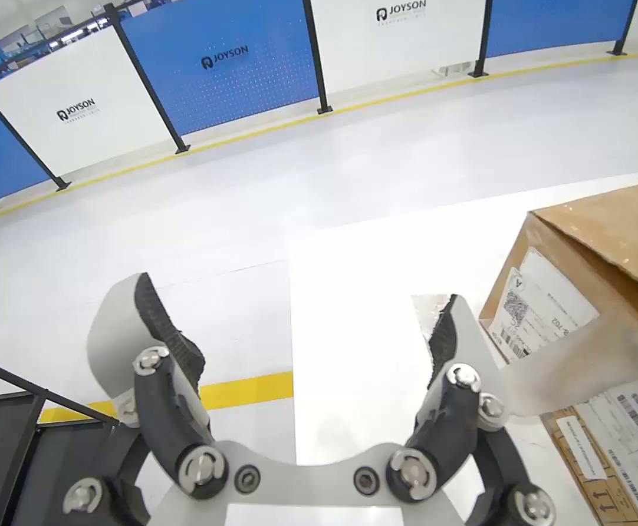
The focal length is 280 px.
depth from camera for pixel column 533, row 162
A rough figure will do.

64 in

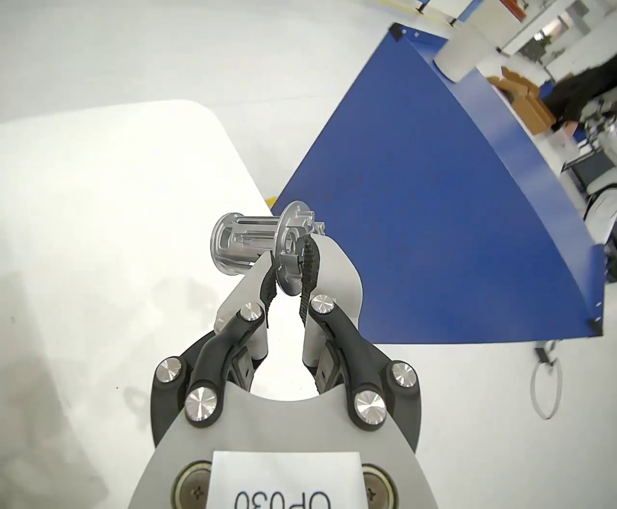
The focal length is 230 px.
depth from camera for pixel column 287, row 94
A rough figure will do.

57 in

